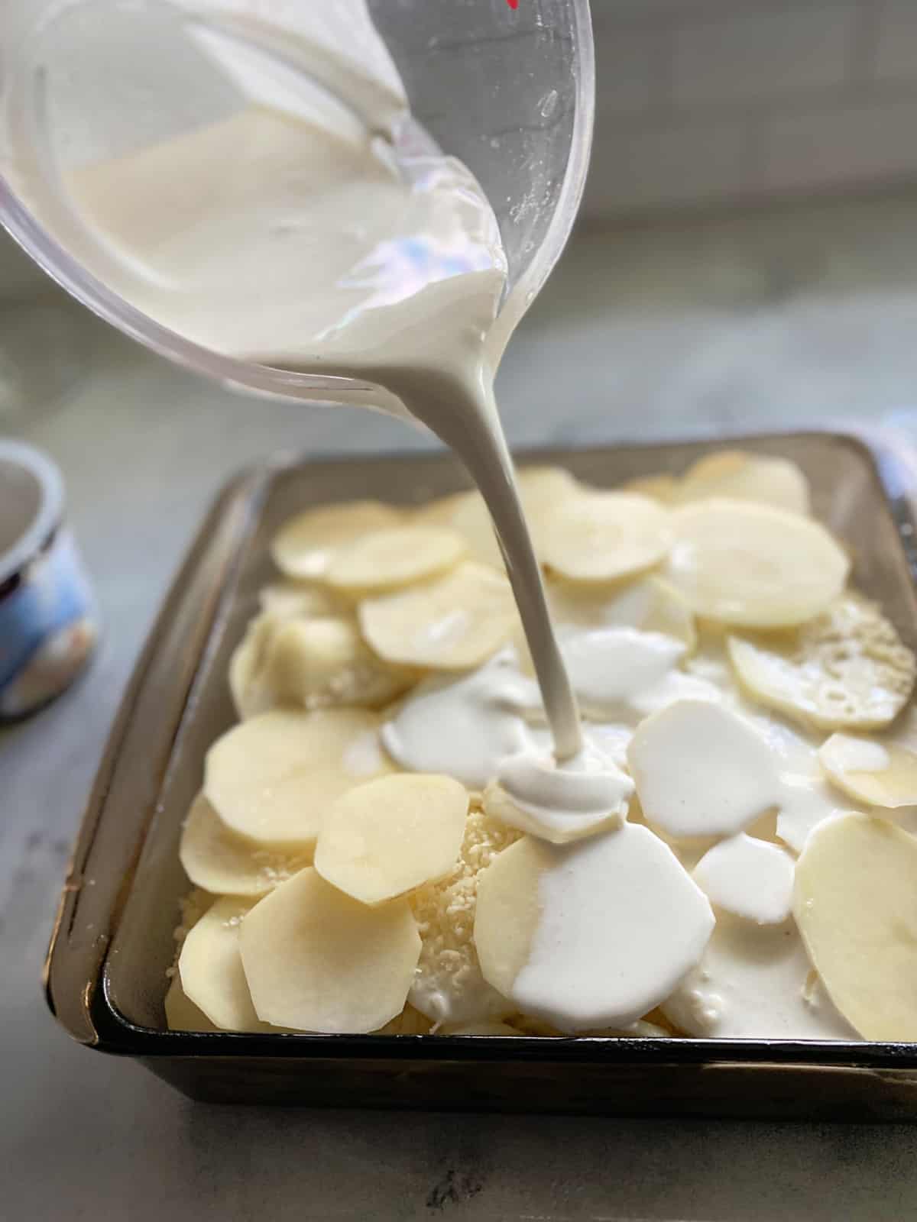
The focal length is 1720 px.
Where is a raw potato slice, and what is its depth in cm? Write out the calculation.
Pixel: (590, 926)
Edges: (474, 939), (712, 914)
Apparent size = √((712 - 474)² + (939 - 914)²) = 239 px
Physical size ≈ 6.0 cm
Distance = focal length · physical size / apparent size = 1720 · 6.0 / 239 = 43.2 cm
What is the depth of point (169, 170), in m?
0.449
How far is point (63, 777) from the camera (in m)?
0.571
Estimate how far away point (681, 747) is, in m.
0.474
